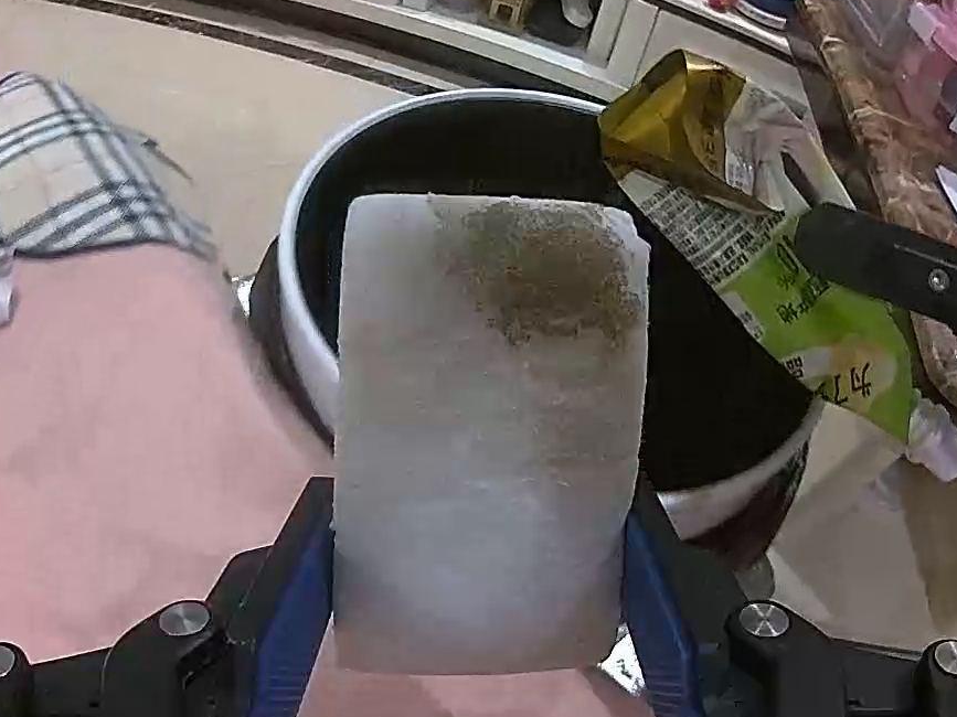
[request] gripper aperture needed for the dirty white sponge at x=489, y=319 (mm)? No need to be exact. Format: JSON
[reply] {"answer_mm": 46}
[request] From where this photo was taken, how far away is the dirty white sponge at x=489, y=319 (mm)? No need to be exact. Format: JSON
[reply] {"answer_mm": 98}
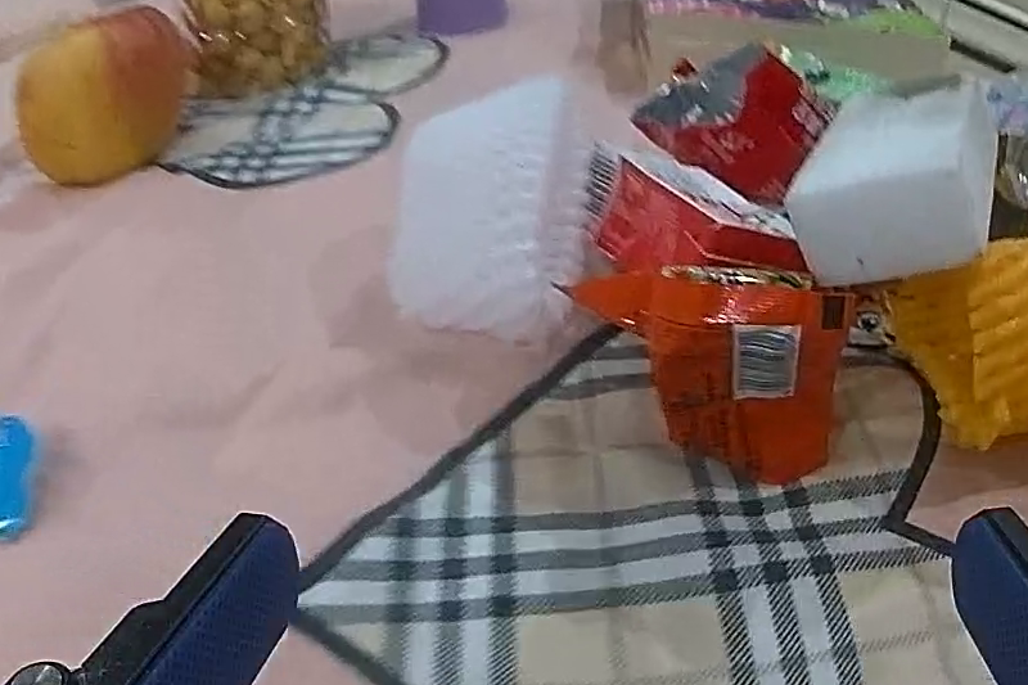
[request] gripper aperture needed for the white block at x=490, y=231 (mm)? No need to be exact. Format: JSON
[reply] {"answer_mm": 56}
[request] From where this photo was taken, how far away is the white block at x=490, y=231 (mm)? No need to be exact. Format: JSON
[reply] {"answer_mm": 221}
